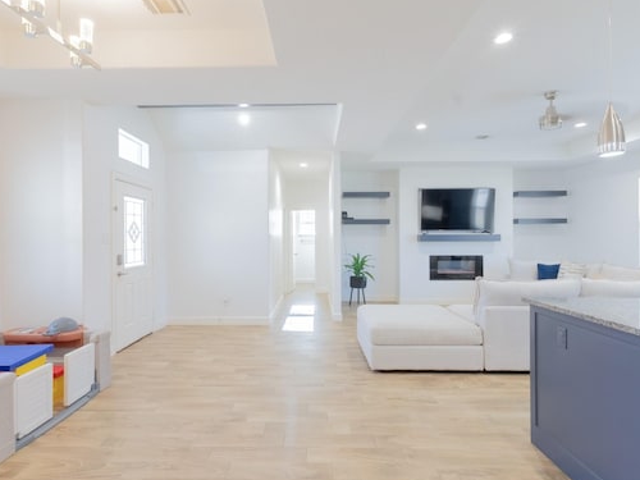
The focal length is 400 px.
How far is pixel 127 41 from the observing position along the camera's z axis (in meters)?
3.14

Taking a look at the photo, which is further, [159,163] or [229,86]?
[159,163]

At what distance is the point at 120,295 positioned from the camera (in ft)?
15.0

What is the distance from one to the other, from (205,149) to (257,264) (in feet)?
6.10

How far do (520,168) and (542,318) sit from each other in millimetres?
6553

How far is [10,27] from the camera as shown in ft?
10.0

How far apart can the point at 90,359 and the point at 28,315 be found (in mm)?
1071

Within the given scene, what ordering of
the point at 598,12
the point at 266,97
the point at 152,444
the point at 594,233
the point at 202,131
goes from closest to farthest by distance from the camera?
the point at 152,444 → the point at 598,12 → the point at 266,97 → the point at 202,131 → the point at 594,233

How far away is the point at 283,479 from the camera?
7.04 ft

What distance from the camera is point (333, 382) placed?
11.8 ft

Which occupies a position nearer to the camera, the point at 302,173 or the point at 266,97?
the point at 266,97

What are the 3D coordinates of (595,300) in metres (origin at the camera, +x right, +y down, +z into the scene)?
(1.58, 0.35, 2.37)

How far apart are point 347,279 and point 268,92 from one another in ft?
17.4

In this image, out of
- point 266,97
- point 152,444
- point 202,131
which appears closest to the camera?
point 152,444

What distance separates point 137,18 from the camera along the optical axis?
2959 mm

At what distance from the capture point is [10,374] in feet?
7.67

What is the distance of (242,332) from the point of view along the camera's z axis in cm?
545

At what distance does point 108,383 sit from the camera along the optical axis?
342 cm

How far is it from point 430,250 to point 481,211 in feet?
3.90

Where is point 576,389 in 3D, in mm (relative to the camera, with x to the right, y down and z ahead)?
(1301, 761, 2086)

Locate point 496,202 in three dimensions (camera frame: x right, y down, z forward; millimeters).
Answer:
(3363, -715, 7815)

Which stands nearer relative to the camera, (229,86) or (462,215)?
(229,86)

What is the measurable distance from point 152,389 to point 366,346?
2.04m
